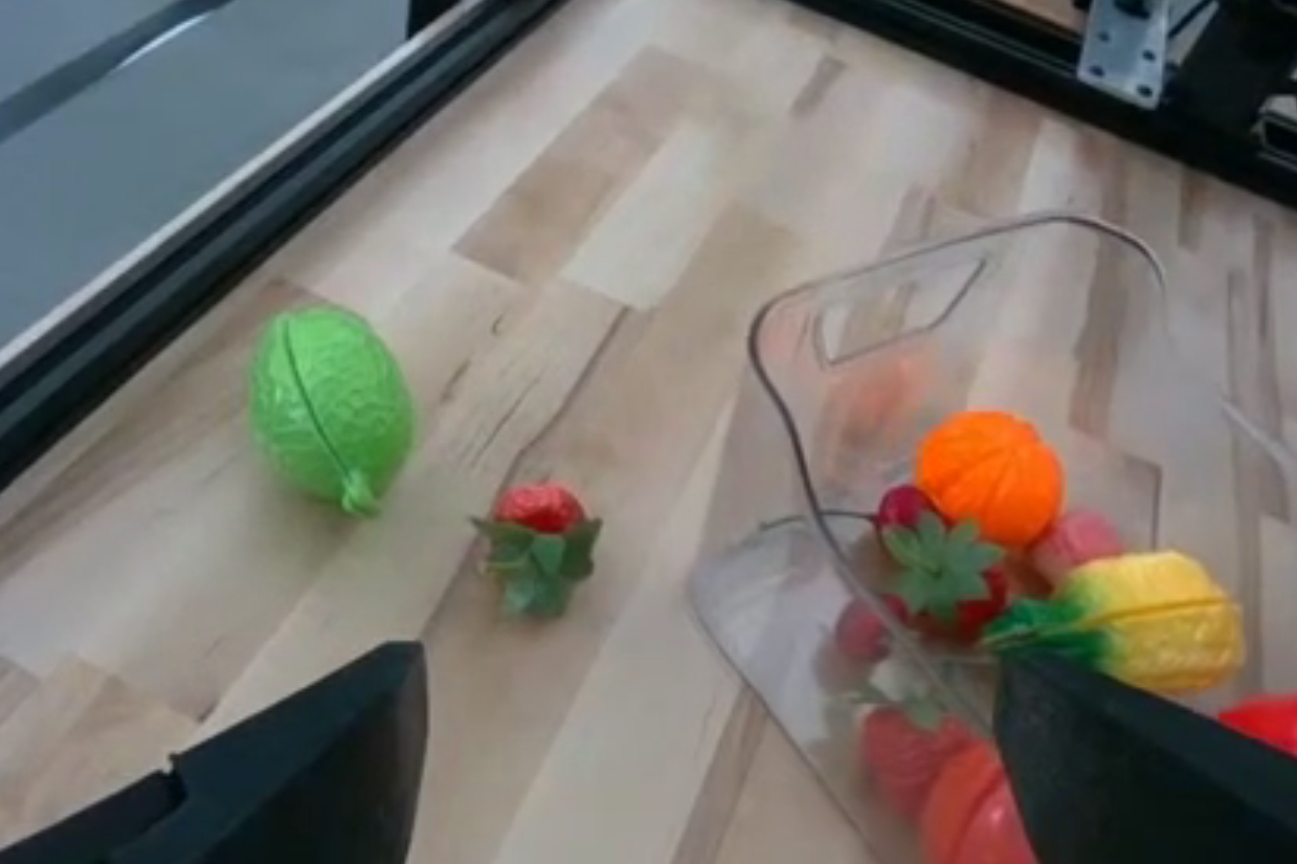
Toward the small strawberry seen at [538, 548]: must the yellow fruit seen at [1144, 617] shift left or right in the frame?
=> left
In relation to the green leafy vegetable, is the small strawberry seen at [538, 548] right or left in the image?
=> right
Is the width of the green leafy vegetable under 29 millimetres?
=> no
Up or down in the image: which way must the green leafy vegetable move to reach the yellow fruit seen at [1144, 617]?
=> down
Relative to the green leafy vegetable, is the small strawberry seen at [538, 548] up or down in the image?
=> down
